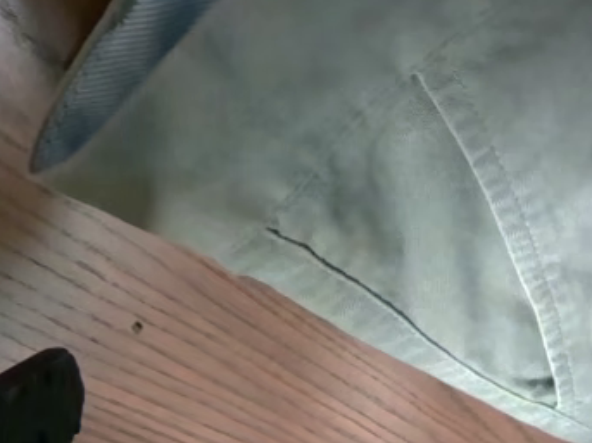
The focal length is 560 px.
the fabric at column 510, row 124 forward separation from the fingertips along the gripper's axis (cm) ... 4.9
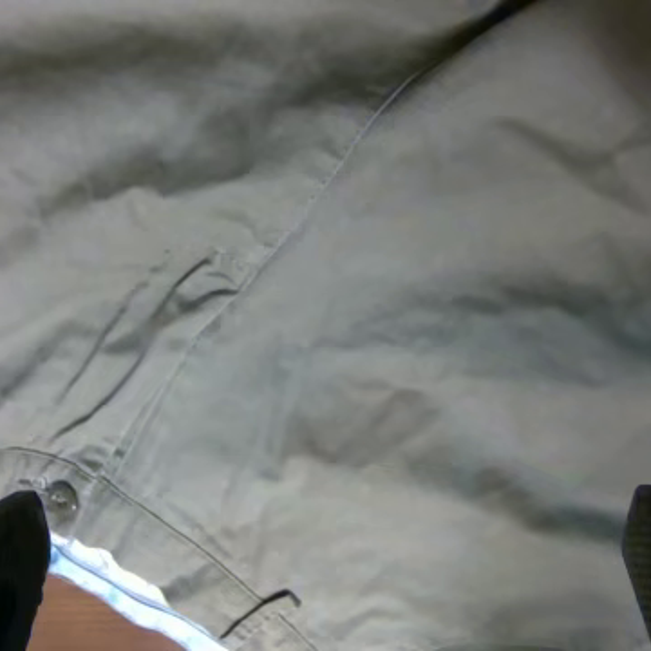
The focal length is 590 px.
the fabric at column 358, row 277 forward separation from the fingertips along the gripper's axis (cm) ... 13.7
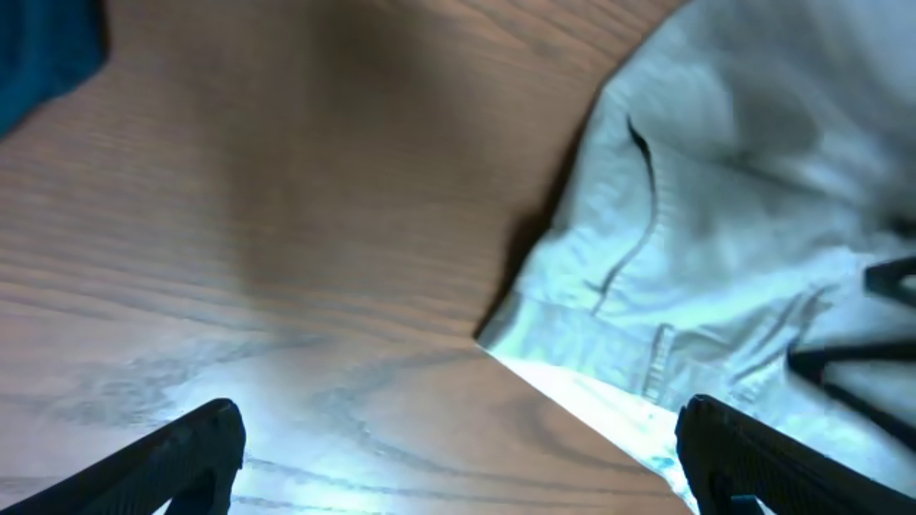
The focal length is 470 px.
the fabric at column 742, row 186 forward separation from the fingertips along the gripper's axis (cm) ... 24.8
